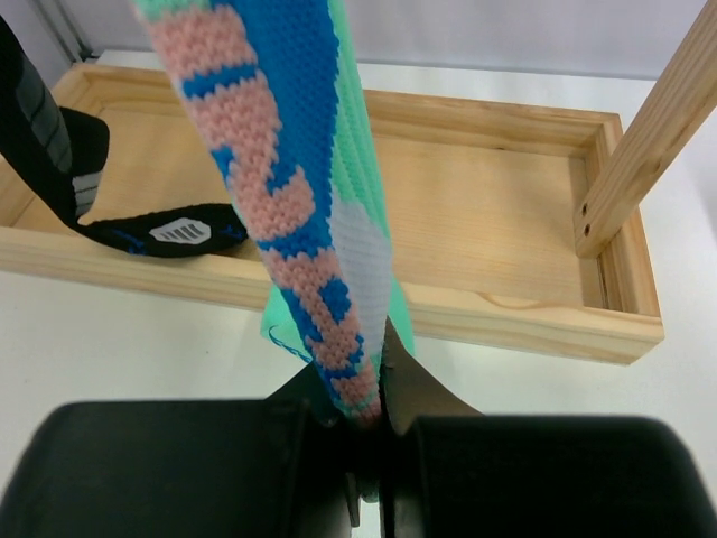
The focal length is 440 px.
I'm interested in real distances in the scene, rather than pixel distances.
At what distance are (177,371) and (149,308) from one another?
0.07 metres

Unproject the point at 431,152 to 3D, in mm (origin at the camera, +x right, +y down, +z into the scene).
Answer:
(70, -121, 453)

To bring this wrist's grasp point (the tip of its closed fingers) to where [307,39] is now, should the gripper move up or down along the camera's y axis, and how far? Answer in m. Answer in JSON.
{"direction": "up", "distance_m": 0.048}

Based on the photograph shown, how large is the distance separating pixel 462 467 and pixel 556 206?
427 mm

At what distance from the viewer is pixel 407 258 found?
384 mm

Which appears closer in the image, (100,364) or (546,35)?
(100,364)

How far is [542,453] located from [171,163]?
488 millimetres

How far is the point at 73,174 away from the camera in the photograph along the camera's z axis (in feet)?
0.80

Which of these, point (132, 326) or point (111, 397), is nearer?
point (111, 397)

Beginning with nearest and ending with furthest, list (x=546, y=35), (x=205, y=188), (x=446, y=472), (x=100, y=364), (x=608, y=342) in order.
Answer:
(x=446, y=472) < (x=608, y=342) < (x=100, y=364) < (x=205, y=188) < (x=546, y=35)

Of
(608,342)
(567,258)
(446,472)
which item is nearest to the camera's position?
(446,472)

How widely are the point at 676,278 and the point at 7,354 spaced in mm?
557

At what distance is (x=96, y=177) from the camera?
26.6cm

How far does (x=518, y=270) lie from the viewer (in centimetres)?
37.5

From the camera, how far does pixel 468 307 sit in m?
0.30

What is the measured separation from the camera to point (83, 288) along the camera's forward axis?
377 millimetres

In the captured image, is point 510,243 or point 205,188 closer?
point 510,243

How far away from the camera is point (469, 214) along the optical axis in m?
0.41

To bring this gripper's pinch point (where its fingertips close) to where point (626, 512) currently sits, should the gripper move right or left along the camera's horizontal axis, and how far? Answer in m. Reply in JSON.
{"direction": "right", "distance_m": 0.017}

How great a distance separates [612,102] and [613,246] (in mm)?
249

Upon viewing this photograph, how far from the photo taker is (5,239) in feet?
1.13

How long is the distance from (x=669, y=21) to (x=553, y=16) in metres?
0.13

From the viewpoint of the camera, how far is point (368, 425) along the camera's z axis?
0.08 meters

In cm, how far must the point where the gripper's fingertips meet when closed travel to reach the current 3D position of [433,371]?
19.9

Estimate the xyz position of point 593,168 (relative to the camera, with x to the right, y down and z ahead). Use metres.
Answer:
(0.220, -0.097, 0.416)

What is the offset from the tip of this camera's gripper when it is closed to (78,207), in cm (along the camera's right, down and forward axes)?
(-16.8, -5.5, 10.5)

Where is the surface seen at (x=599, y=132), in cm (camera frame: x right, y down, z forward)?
(22.4, -13.0, 41.2)
